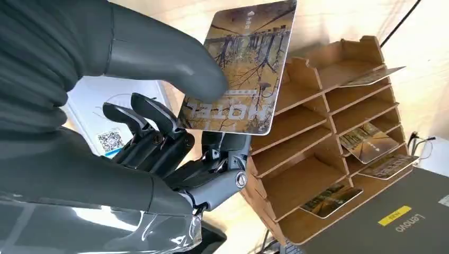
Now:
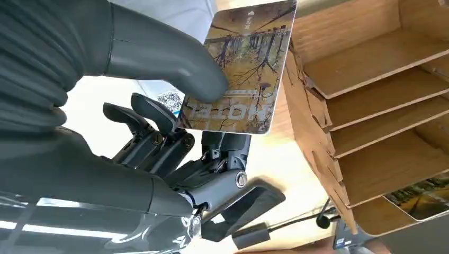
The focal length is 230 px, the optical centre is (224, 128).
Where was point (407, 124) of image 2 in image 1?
[304, 146]
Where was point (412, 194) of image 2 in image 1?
[318, 201]
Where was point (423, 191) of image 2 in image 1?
[325, 197]
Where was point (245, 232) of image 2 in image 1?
out of view
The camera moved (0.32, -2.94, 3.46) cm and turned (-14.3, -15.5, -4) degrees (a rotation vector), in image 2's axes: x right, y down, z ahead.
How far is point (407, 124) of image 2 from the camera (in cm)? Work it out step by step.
Same point in image 1: (304, 146)
Lens distortion: small
Without the rotation = (304, 146) rotated by (14.3, 15.5, 4) degrees = (385, 95)
Shift in y = 95 - 124 = -29 px
Pixels from centre = 95 - 128 = -33 px
Depth = (focal length × move down - pixels from centre × move ahead) / shift = (230 × (-2.94) - (-33) × 3.46) / (-29) = (-676.2 - (-114.18)) / (-29) = -562.02 / (-29) = 19.4 cm
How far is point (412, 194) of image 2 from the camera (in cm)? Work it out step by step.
Same point in image 1: (318, 201)
Lens distortion: small
Without the rotation = (318, 201) rotated by (14.3, 15.5, 4) degrees = (390, 157)
Shift in y = 157 - 194 = -37 px
Pixels from centre = 157 - 128 = 29 px
Depth = (focal length × move down - pixels from centre × move ahead) / shift = (230 × (-2.94) - 29 × 3.46) / (-37) = (-676.2 - 100.34) / (-37) = -776.54 / (-37) = 21.0 cm
